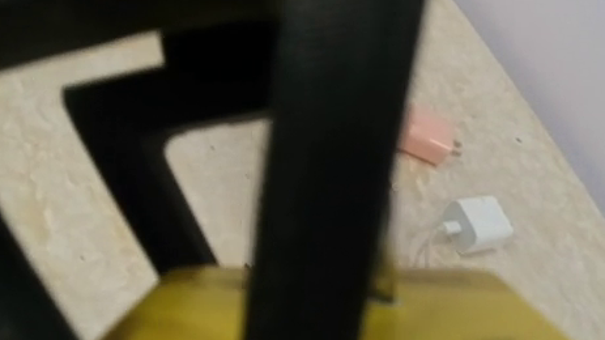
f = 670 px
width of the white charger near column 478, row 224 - 5.1 cm.
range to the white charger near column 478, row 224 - 52.0 cm.
